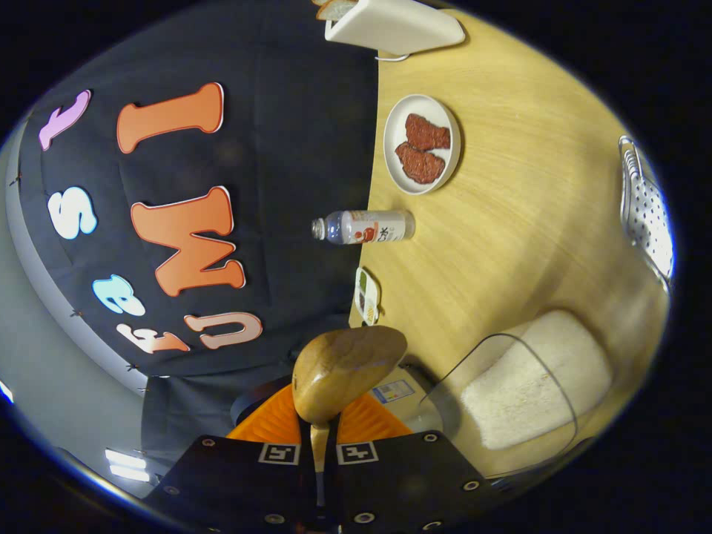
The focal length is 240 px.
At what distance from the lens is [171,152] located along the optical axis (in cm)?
39.7

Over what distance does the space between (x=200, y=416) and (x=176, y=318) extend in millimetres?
681

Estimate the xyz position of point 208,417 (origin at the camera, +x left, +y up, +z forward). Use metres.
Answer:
(0.708, -0.885, 0.808)

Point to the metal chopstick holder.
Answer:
[647, 215]

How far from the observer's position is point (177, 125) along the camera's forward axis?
0.357 meters

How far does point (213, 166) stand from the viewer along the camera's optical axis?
0.469 meters

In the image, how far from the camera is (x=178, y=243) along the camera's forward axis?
551 millimetres

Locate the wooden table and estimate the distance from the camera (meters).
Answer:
(506,222), 0.240 meters

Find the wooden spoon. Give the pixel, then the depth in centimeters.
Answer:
(347, 371), 7.8 centimeters

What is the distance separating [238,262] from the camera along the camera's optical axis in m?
0.659

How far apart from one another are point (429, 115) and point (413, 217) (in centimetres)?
21.9

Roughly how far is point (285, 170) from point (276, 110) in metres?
0.185

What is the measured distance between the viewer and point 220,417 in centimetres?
82.6

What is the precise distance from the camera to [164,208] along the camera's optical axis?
476 millimetres

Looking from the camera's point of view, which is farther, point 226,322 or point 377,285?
point 226,322

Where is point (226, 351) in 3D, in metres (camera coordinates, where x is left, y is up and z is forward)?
(0.575, -0.444, 0.903)

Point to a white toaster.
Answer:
[395,26]

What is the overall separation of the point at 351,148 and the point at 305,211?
0.777 feet

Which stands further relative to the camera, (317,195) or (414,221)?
(317,195)

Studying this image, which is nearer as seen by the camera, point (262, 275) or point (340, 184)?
point (340, 184)

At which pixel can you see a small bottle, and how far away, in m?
(366, 226), 0.402 m

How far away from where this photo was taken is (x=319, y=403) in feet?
0.269
